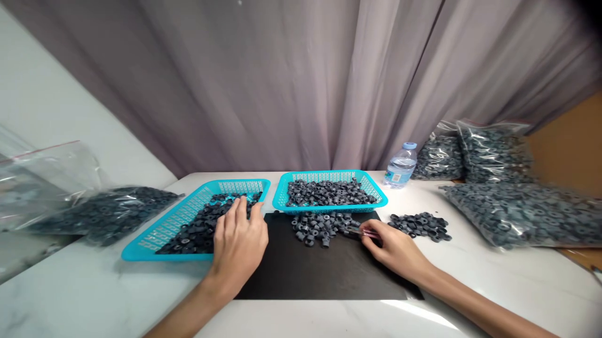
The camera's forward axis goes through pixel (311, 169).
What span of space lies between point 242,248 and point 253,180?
287 mm

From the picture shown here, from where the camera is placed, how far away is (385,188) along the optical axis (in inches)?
19.30

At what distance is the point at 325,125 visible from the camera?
48.0cm

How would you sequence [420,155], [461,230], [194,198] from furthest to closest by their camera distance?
[420,155] → [194,198] → [461,230]

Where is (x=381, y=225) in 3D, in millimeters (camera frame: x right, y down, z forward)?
(134, 143, 288)

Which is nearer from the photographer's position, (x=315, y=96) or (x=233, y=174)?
(x=315, y=96)

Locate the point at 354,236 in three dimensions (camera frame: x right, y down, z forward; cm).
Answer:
(9.3, 19.2, 32.5)

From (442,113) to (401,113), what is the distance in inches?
4.58

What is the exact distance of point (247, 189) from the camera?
1.588 feet

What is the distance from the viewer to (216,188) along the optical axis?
18.92 inches

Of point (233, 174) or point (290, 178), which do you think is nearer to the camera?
point (290, 178)

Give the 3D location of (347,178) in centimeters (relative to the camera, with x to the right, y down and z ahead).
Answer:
(12.2, 4.1, 51.6)

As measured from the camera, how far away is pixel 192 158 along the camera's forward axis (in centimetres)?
59.6

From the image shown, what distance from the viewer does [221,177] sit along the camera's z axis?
25.02 inches

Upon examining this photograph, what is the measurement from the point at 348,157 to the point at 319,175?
0.488ft

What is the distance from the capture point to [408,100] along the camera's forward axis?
416mm

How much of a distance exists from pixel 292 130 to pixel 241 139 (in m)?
0.193

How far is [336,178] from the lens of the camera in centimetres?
51.5

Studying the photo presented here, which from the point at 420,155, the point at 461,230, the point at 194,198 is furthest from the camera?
the point at 420,155

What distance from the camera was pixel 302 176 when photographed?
0.511 meters

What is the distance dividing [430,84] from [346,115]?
0.735ft

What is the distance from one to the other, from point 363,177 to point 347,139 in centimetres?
17.7

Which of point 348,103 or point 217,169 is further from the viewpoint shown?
point 217,169
